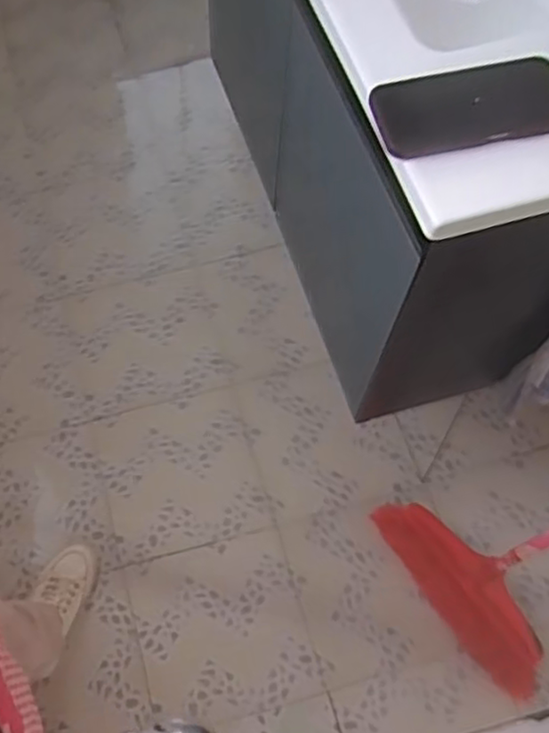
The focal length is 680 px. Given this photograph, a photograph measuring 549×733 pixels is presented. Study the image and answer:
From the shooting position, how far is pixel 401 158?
1.975 ft

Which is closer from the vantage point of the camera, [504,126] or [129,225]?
[504,126]

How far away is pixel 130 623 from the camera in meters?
1.21

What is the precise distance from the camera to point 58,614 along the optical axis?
1.11 metres

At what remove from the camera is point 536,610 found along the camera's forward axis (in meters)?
1.27

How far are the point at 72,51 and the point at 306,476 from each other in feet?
4.46

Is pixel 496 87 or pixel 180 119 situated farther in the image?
pixel 180 119

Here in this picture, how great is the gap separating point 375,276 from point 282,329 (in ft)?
0.72

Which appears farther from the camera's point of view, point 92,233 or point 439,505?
point 92,233

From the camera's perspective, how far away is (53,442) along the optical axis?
1.34 metres

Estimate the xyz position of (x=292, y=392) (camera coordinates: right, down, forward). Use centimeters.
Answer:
(3.0, 5.4, 141.5)

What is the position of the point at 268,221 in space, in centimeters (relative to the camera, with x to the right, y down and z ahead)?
(-2.2, -33.5, 159.5)

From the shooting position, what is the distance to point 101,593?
1233 millimetres

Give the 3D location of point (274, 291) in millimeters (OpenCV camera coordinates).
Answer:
(-7, -161, 1486)

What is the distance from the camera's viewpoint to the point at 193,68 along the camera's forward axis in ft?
5.86

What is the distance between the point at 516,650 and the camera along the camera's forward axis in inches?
45.86

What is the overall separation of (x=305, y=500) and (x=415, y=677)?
0.36 meters

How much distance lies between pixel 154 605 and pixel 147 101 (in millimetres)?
1256

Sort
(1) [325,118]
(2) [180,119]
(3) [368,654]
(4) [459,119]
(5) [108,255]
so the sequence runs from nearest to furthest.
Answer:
(4) [459,119] → (3) [368,654] → (1) [325,118] → (5) [108,255] → (2) [180,119]

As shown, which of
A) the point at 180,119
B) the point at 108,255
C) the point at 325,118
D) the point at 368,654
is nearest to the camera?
the point at 368,654

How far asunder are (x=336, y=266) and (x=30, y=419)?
27.81 inches

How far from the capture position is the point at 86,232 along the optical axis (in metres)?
1.55

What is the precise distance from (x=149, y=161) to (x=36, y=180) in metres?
0.28
